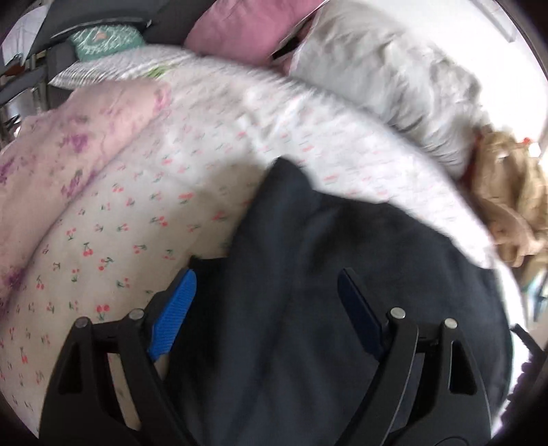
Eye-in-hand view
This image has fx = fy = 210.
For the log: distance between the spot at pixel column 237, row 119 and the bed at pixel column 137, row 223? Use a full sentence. The distance of the spot at pixel column 237, row 119 from the bed at pixel column 137, row 223 is about 22.9 cm.
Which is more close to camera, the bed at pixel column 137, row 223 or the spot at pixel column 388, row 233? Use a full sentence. Checking the bed at pixel column 137, row 223 against the spot at pixel column 388, row 233, the one with less depth is the bed at pixel column 137, row 223.
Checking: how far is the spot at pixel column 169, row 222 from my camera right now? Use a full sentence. The range from the camera to the spot at pixel column 169, row 222 is 19.5 cm.
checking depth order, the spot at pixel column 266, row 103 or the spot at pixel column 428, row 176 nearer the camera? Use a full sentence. Measured from the camera, the closer of the spot at pixel column 266, row 103 and the spot at pixel column 428, row 176 is the spot at pixel column 266, row 103.
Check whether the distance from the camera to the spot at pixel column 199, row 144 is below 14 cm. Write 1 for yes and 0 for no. 0
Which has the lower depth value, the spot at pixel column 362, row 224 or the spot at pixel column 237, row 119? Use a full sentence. Between the spot at pixel column 237, row 119 and the spot at pixel column 362, row 224, the nearer to the camera turns out to be the spot at pixel column 362, row 224.
